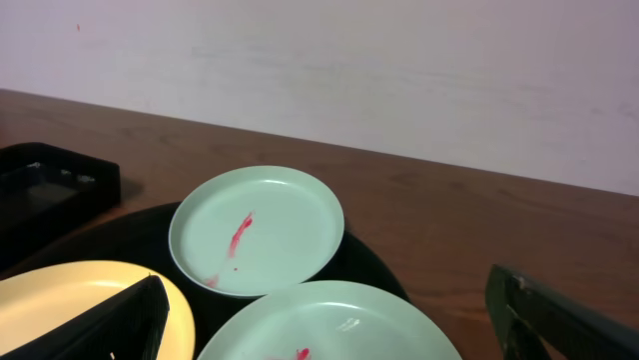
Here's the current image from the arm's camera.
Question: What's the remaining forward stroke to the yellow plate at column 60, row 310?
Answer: About 0.122 metres, forward only.

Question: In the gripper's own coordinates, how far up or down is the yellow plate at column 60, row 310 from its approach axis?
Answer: It's 0.137 metres down.

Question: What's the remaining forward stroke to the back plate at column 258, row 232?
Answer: About 0.222 metres, forward only.

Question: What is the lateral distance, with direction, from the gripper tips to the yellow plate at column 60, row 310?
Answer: My estimate is 0.212 metres left.

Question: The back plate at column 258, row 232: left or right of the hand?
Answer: The answer is left.

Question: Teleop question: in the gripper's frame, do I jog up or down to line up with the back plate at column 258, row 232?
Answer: It's down.

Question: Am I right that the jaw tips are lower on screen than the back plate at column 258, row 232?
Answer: Yes.

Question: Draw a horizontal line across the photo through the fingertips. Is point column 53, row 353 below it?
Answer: Yes.

